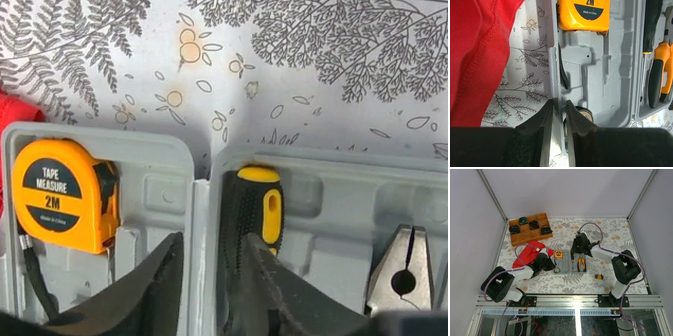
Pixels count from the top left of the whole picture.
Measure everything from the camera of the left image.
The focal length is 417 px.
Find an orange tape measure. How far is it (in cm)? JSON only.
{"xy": [61, 195], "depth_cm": 21.6}
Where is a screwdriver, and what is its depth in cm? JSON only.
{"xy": [243, 218], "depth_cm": 17.7}
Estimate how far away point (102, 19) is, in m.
0.218
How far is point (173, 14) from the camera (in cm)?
20.2
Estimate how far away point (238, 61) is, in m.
0.194
